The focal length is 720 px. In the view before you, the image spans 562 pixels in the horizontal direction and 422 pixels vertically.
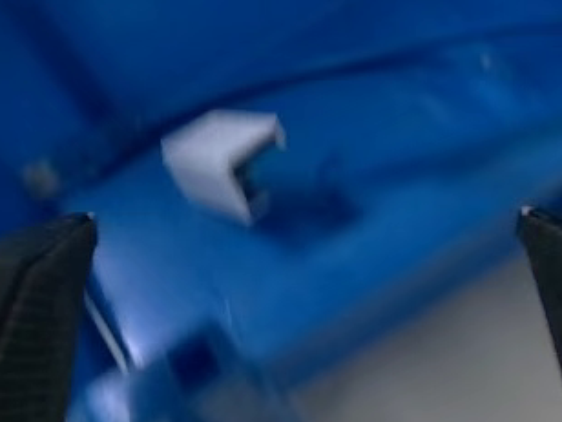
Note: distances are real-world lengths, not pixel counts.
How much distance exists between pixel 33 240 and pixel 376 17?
0.167m

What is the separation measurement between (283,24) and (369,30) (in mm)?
27

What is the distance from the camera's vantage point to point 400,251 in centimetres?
11.9

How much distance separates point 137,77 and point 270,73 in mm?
42

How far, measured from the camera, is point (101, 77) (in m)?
0.208

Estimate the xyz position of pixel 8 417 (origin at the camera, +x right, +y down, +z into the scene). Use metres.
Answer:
(-0.026, 0.020, 0.067)

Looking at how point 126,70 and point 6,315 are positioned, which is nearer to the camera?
point 6,315

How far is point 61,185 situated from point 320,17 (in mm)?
98

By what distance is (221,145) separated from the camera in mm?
196

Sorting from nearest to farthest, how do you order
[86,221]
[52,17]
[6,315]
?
[6,315] → [86,221] → [52,17]

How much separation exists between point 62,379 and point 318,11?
0.566 ft

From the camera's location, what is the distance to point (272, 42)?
0.229 metres

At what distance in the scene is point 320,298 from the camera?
0.118 meters

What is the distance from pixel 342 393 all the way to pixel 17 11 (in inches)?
5.04

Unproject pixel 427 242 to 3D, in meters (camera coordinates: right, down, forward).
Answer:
(0.024, 0.005, 0.119)

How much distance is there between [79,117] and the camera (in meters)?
0.214

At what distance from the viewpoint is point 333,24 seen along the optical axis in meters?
0.229

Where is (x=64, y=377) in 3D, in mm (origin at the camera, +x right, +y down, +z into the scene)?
(-25, 19, 83)

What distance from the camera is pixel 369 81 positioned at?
0.221 metres

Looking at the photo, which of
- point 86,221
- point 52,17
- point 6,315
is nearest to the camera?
point 6,315

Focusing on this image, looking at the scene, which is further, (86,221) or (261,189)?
(261,189)

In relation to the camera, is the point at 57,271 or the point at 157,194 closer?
the point at 57,271

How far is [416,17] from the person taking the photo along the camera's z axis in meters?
0.227
